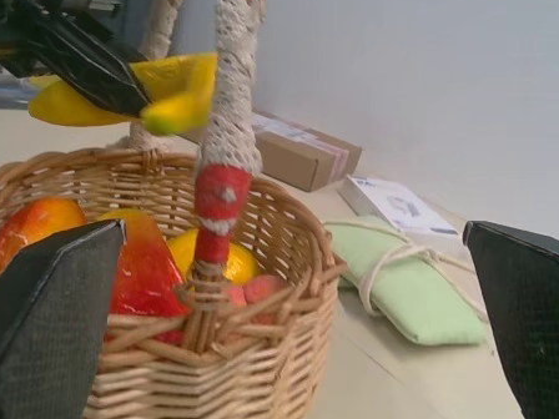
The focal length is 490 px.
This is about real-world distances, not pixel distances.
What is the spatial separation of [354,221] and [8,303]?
1.570 feet

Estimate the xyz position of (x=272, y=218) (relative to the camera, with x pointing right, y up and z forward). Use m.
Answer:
(-0.005, -0.006, 0.349)

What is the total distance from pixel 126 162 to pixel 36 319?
286 mm

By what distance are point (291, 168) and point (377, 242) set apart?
0.26m

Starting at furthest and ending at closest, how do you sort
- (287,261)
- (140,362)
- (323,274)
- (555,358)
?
1. (287,261)
2. (323,274)
3. (140,362)
4. (555,358)

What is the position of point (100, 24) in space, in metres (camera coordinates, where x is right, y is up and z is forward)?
(-0.097, 0.100, 0.260)

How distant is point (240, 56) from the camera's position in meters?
0.16

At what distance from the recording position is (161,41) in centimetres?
28.3

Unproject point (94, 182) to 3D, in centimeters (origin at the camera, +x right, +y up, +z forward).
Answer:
(-12.5, 1.8, 32.6)

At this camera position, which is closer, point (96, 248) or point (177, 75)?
point (96, 248)

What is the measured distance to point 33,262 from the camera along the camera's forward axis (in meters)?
0.07

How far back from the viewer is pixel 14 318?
0.195 ft

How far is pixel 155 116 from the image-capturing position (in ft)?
0.68

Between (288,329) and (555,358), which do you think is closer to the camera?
(555,358)

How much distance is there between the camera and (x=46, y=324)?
0.213ft

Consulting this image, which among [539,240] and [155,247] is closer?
[539,240]

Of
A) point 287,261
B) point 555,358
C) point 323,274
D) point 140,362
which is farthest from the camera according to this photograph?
point 287,261

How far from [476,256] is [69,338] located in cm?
7.7

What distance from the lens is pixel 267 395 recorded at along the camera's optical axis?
0.690 ft

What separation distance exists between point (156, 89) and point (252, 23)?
3.31 inches

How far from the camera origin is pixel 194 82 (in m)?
0.22

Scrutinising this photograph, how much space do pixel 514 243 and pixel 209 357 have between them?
0.12 m

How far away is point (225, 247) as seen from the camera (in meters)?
0.17
